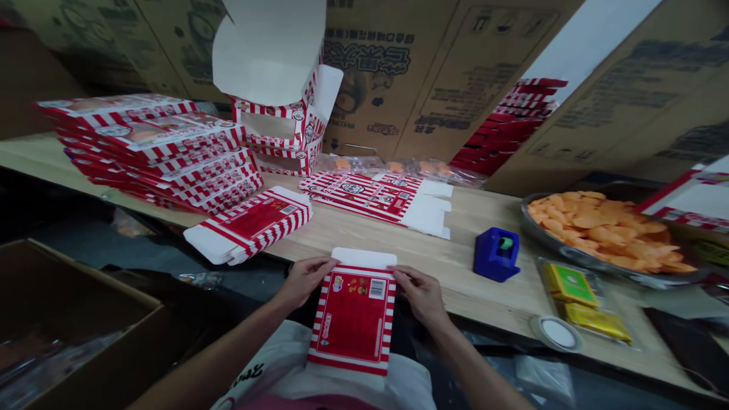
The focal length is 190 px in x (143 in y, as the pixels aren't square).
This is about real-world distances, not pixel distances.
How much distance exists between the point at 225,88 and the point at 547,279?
1059mm

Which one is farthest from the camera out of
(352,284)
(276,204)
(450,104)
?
(450,104)

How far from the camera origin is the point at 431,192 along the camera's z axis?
2.344ft

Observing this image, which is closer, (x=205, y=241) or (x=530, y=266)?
(x=205, y=241)

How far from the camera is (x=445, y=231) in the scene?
568 millimetres

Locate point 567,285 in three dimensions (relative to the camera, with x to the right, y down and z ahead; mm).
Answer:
(419, 224, 461)

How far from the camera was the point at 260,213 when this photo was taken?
44.1cm

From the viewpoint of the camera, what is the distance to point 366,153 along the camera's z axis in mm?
821

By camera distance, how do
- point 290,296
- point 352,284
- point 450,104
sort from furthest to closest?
1. point 450,104
2. point 352,284
3. point 290,296

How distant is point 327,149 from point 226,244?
66.9 centimetres

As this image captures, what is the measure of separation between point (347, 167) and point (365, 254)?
462 millimetres

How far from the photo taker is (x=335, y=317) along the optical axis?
318 mm

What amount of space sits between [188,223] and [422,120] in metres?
0.825

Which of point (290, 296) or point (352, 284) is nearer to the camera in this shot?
point (290, 296)

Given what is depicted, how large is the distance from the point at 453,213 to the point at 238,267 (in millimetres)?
1125

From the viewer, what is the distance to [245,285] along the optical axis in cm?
94.1

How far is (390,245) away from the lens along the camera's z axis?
490 mm

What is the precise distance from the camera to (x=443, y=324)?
0.301 m

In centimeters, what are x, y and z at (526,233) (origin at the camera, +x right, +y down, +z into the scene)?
(45.9, 11.2, 62.4)

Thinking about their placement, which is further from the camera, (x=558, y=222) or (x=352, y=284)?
(x=558, y=222)

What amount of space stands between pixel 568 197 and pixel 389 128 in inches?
23.38

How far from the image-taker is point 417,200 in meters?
0.658

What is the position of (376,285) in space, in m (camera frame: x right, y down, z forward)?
(0.019, 0.189, 0.342)
